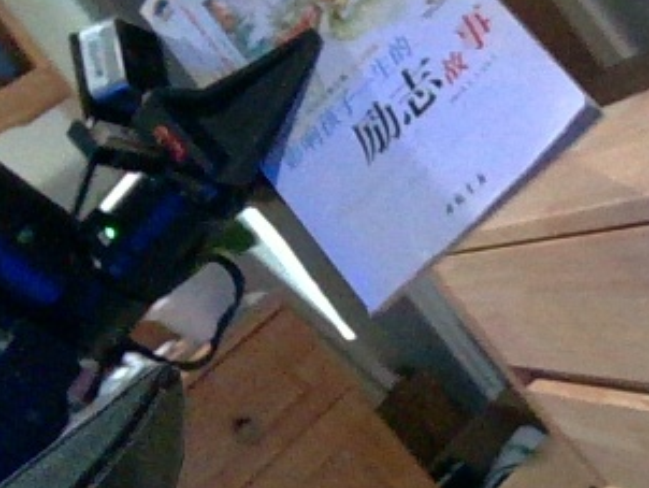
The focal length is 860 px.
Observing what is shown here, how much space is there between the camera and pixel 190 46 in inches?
15.83

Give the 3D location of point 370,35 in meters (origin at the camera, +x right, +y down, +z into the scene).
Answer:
(0.019, -0.087, 0.356)

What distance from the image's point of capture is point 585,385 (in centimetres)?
76.7

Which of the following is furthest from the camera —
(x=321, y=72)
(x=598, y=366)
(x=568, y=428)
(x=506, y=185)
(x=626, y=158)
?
(x=568, y=428)

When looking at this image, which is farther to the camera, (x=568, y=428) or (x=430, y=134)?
(x=568, y=428)

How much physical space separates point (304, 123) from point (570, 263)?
29.0 centimetres

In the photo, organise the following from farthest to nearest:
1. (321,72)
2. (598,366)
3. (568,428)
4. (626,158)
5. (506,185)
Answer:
(568,428) → (598,366) → (626,158) → (321,72) → (506,185)

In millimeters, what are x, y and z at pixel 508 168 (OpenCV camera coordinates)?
(70, -29, 319)

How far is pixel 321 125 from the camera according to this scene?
1.212 feet

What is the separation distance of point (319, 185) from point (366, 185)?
0.079 ft

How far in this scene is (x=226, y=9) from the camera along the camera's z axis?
39.2 cm

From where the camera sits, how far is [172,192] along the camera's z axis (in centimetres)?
39.3

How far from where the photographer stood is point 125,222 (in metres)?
0.40

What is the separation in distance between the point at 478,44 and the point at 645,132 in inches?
11.62

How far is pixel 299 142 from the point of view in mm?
375

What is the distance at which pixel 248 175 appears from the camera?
38.3 centimetres

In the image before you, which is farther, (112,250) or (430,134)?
(112,250)

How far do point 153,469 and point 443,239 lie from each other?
0.25 metres

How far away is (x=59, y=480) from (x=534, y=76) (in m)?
0.27

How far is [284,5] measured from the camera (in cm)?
37.8

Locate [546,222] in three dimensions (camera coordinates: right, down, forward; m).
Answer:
(0.153, -0.015, 0.577)

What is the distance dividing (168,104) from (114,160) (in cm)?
3.8

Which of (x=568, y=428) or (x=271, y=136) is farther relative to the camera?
(x=568, y=428)
